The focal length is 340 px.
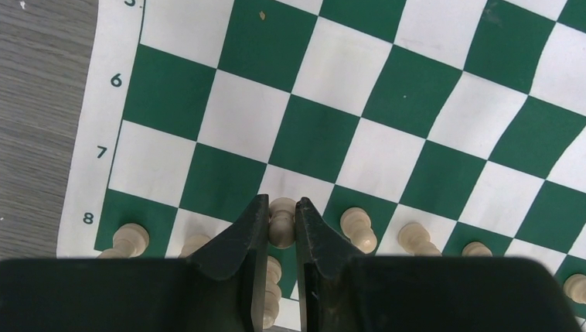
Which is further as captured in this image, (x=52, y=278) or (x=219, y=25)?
(x=219, y=25)

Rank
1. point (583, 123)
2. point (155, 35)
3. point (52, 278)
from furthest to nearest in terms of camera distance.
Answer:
point (583, 123), point (155, 35), point (52, 278)

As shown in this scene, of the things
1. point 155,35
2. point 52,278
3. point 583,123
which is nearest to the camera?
point 52,278

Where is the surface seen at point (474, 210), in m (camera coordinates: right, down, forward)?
(0.101, 0.024, 0.186)

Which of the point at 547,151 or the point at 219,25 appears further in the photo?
the point at 547,151

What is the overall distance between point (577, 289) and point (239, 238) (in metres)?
0.217

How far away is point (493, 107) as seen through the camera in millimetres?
170

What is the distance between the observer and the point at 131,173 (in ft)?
0.550

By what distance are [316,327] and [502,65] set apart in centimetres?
16.4

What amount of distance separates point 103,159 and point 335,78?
121 mm

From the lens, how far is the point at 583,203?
0.622 ft

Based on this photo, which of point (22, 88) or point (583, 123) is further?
point (583, 123)

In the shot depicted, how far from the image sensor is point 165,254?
7.14 inches

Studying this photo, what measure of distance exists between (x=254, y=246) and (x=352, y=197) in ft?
0.329

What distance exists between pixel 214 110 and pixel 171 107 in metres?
0.021

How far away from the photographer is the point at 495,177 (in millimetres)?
182

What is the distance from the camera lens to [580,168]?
18.3cm

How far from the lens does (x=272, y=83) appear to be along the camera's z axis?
16.0 centimetres

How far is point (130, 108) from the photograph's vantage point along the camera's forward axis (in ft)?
0.521

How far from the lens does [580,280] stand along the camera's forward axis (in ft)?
0.652

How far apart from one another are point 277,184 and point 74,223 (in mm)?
109

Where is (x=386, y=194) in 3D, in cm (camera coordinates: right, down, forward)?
(5.0, 1.5, 18.0)

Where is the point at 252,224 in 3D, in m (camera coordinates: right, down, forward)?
(-0.013, 0.018, 0.105)
